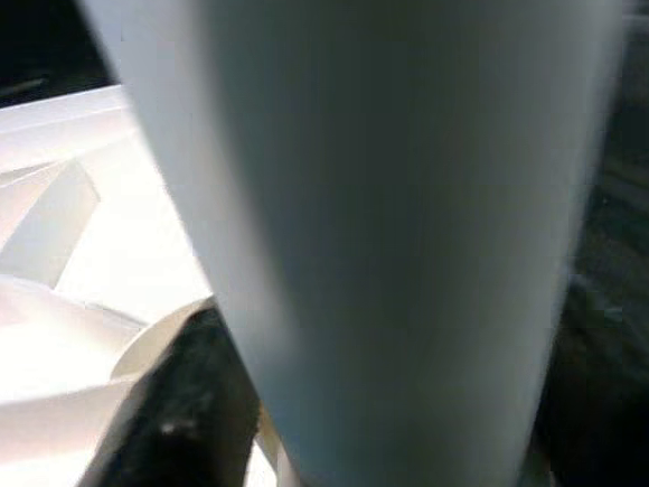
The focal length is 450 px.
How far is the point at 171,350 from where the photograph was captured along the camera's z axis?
0.221ft

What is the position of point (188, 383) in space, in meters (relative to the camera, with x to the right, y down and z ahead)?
(-0.018, 0.019, 0.062)

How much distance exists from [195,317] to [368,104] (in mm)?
48

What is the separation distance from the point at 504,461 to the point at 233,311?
41 mm

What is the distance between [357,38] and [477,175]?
1.7 centimetres

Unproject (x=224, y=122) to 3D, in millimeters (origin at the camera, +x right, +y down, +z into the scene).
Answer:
(-10, -12, 45)

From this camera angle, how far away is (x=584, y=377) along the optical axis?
60mm

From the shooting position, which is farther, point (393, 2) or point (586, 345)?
point (586, 345)

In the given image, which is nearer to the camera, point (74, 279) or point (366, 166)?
point (366, 166)

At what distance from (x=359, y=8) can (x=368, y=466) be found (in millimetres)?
52

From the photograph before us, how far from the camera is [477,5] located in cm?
3.7

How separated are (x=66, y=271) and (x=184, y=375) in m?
0.173

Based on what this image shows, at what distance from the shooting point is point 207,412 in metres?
0.061

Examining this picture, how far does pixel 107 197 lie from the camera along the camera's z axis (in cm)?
24.1

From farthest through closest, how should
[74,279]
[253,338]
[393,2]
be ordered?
[74,279]
[253,338]
[393,2]

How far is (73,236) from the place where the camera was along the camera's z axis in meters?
0.220

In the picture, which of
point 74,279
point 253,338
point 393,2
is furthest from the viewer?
point 74,279

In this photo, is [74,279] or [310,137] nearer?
[310,137]

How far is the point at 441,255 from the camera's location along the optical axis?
0.047 m

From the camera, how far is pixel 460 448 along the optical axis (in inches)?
2.19

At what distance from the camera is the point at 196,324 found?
0.234ft

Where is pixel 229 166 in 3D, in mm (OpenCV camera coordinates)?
(-10, -8, 47)
